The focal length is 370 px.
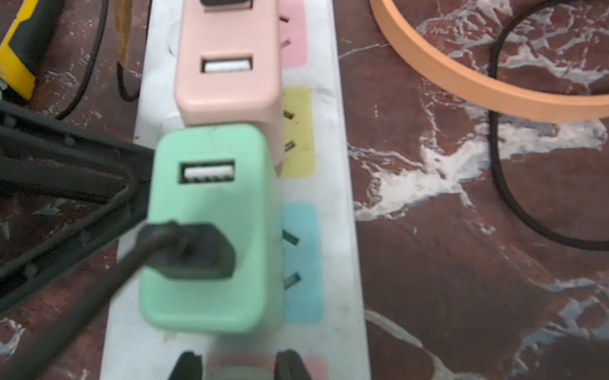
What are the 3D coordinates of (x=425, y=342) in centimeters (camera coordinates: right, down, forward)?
(3.9, 4.8, 14.2)

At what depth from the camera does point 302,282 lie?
0.115 m

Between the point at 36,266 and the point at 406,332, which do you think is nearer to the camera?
the point at 36,266

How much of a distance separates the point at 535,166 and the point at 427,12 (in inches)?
3.19

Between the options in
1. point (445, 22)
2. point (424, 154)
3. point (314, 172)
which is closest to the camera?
point (314, 172)

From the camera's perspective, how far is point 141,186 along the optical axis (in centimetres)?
10.7

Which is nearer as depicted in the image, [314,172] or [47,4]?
[314,172]

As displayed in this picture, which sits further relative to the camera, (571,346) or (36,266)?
(571,346)

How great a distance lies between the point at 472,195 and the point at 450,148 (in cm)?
2.0

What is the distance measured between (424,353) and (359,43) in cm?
12.5

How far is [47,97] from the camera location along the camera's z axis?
16.5 cm

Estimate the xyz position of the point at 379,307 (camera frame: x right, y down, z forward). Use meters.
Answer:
(0.025, 0.039, 0.145)

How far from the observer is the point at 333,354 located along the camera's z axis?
0.111 meters

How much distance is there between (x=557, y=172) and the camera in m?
0.164

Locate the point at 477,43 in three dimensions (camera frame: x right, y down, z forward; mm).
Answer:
(77, -64, 183)

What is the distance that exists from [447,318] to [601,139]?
93 millimetres

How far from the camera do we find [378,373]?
0.138 metres

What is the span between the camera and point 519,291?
14.9 cm

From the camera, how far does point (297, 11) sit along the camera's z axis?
0.148m

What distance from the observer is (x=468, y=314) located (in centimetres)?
14.6

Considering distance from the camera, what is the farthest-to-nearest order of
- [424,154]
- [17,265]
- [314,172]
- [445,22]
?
1. [445,22]
2. [424,154]
3. [314,172]
4. [17,265]

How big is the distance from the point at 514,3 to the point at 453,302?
0.445 ft

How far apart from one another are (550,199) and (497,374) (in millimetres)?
64
